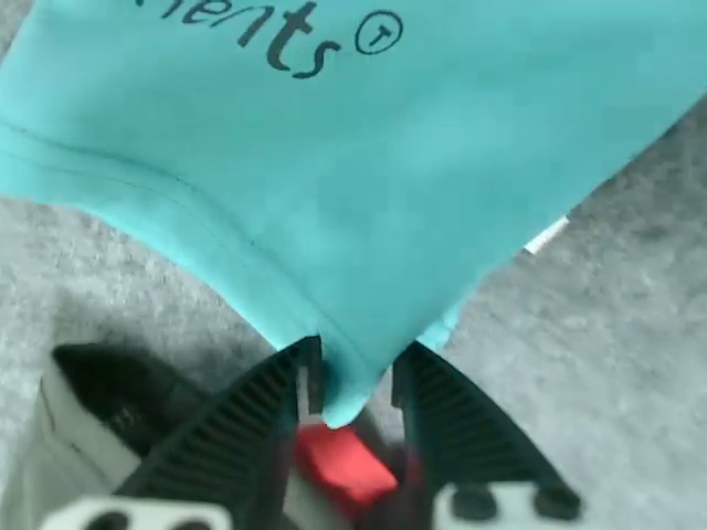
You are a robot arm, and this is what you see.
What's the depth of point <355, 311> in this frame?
Roughly 13.3cm.
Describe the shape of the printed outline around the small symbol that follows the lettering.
A small circle
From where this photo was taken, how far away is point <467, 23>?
Around 12.3cm.
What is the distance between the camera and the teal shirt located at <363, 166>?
Roughly 12.9cm.
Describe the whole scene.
A dark two-fingered gripper is at a pointed fold of teal fabric with dark printed lettering, above a grey textured surface. At the lower left is a blurry beige and dark item, and something bright red is visible behind the gripper fingers. A small white piece pokes out from beneath the teal fabric on the right.
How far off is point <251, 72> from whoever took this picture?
About 12.3cm.
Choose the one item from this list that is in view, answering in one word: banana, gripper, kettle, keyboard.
Gripper
